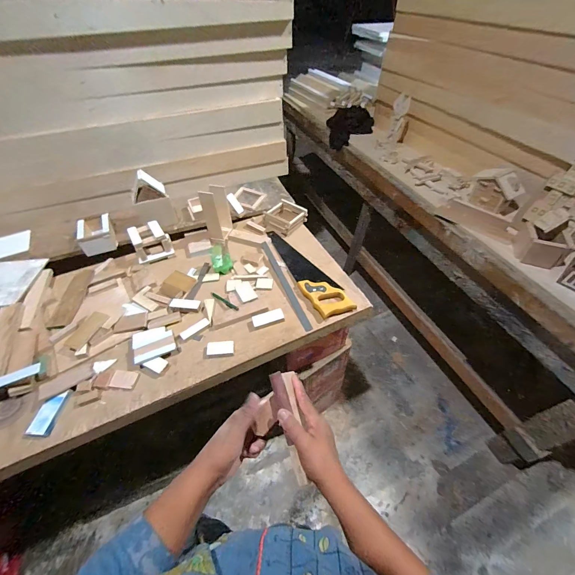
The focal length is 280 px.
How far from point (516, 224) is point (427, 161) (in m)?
0.491

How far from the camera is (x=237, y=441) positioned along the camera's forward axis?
379mm

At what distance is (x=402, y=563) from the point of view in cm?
32.7

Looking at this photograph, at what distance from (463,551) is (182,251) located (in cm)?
147.2

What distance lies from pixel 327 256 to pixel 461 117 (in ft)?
3.673

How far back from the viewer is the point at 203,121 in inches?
40.09

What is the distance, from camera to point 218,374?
65.8 cm

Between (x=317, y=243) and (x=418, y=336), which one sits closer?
(x=317, y=243)

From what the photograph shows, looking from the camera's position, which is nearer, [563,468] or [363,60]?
[563,468]

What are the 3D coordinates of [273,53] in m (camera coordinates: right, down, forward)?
(-0.046, -0.770, 0.926)

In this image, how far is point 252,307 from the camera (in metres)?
0.749

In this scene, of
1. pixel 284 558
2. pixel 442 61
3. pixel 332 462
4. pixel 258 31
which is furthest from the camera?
pixel 442 61

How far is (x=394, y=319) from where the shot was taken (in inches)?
68.50

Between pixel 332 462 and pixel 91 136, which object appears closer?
pixel 332 462

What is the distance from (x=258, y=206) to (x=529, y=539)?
1625mm

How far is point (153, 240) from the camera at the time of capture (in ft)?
2.816

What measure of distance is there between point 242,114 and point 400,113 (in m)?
0.803

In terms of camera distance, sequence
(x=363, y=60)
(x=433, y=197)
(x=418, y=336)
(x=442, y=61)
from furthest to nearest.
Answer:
(x=363, y=60), (x=418, y=336), (x=442, y=61), (x=433, y=197)

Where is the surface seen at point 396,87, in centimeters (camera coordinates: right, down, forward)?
(56.7, -104.6, 147.1)

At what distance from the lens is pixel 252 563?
30.3 cm

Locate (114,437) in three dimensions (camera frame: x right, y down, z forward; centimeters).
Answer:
(-79.7, 69.2, 129.5)

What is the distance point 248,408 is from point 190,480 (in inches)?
4.31

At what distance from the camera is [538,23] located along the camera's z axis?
1023 millimetres
